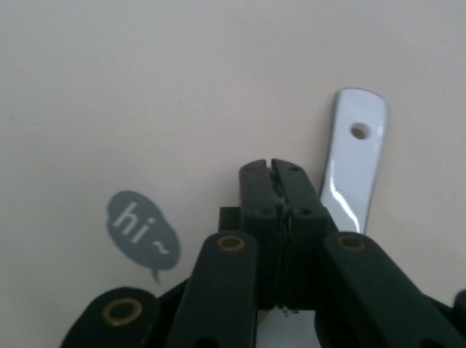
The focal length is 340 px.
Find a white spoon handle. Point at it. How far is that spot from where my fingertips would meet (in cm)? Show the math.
Where the fingertips would meet: pixel (266, 188), depth ~ 11.2 cm
White spoon handle: pixel (355, 154), depth ~ 11.8 cm
Forward = object depth - fingertip depth = 11.8 - 11.2 = 0.6 cm
Right of the fingertips ~ 3.1 cm
Down from the fingertips ~ -1.2 cm
Total distance = sqrt(forward**2 + right**2 + down**2) = sqrt(0.6**2 + 3.1**2 + (-1.2)**2) = 3.4 cm
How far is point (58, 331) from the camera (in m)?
0.109
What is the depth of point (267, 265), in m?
0.074
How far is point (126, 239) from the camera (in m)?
0.116
